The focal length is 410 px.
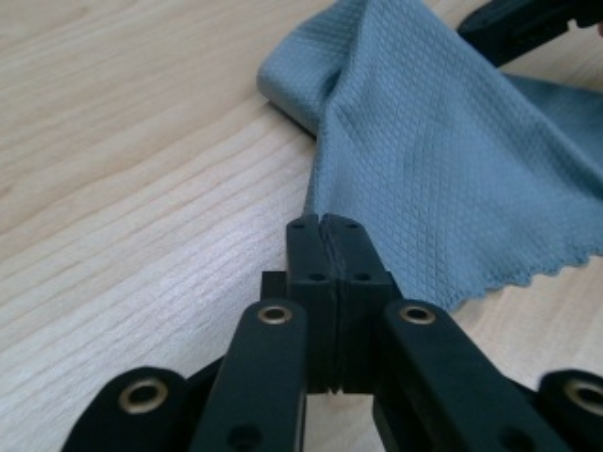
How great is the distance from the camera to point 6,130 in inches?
6.13

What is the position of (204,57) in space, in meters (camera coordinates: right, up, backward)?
(-0.049, 0.084, -0.201)

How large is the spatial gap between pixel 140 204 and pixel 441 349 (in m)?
0.117

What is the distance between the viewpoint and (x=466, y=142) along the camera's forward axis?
17.1cm

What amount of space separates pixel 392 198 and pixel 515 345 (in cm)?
6.3

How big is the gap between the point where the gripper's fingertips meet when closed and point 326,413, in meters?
0.045

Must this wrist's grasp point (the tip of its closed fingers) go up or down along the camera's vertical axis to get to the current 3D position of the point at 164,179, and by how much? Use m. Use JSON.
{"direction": "up", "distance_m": 0.024}

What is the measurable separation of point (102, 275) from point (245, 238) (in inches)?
1.90

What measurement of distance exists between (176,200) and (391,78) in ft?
0.320

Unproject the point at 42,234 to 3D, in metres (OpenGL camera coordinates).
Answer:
(-0.087, -0.003, -0.132)

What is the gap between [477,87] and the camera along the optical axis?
0.556 ft

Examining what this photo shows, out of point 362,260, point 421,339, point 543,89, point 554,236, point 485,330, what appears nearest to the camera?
point 421,339

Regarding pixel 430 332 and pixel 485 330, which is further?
pixel 485 330

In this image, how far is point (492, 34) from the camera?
18.7 cm

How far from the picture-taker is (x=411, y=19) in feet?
0.529

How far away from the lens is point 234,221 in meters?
0.147

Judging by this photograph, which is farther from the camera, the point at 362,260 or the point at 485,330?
the point at 485,330

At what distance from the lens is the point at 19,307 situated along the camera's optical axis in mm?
117

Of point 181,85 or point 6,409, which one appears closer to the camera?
point 6,409

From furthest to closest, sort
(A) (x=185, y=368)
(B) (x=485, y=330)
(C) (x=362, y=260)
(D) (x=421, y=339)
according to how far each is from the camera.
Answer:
(B) (x=485, y=330) → (A) (x=185, y=368) → (C) (x=362, y=260) → (D) (x=421, y=339)

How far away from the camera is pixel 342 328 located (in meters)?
0.079

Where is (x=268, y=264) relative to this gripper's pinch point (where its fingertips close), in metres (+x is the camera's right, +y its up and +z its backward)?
(-0.016, -0.007, -0.026)

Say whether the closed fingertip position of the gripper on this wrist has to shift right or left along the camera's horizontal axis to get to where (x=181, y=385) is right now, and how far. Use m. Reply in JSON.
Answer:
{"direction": "left", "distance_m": 0.022}

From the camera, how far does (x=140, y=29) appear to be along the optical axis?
0.683 ft

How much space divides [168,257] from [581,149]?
0.616 ft

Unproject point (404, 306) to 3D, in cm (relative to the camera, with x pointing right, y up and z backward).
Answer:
(1.8, -1.4, -7.5)

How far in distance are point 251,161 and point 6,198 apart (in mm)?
90
